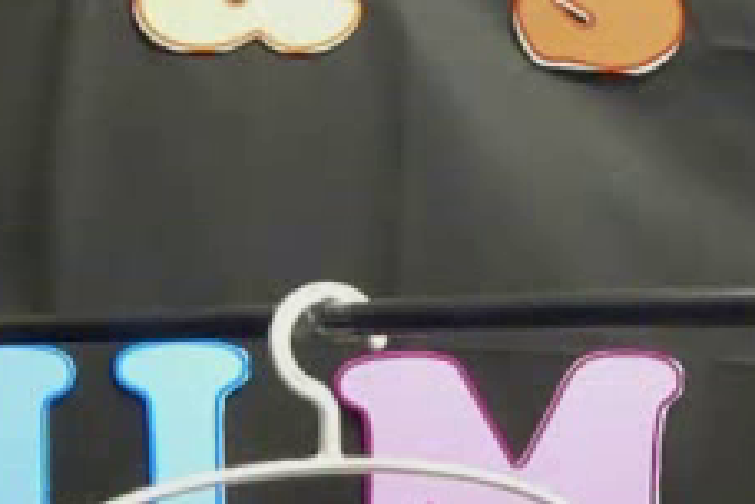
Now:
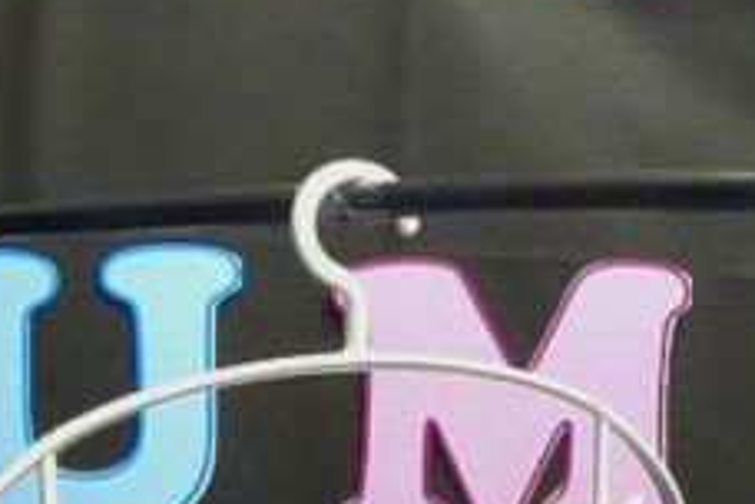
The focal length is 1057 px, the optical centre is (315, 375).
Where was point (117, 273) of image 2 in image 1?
[132, 366]
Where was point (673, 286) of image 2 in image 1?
[666, 375]
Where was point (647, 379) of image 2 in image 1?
[639, 465]
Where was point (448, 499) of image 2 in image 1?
out of view
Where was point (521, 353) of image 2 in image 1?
[515, 445]
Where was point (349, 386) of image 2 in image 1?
[350, 483]
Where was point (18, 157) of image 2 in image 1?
[37, 252]
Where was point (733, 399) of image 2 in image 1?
[725, 481]
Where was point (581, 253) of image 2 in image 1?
[574, 347]
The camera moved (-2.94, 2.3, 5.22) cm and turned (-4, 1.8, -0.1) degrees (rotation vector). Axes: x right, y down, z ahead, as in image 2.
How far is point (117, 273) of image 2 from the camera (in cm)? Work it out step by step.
Same point in image 1: (132, 366)
Lens distortion: too large to triangulate
Depth by eye ≈ 99.6 cm
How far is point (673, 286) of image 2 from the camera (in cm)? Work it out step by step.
Same point in image 1: (666, 375)
Lens distortion: too large to triangulate
Depth by eye ≈ 101.7 cm
